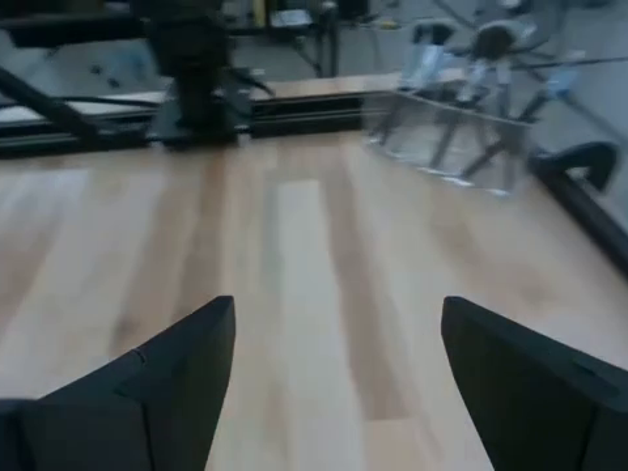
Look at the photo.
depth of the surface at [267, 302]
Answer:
Roughly 33.3 centimeters.
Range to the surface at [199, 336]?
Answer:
Roughly 8.0 centimeters.
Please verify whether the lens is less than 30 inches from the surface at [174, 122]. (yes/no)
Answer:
Yes.
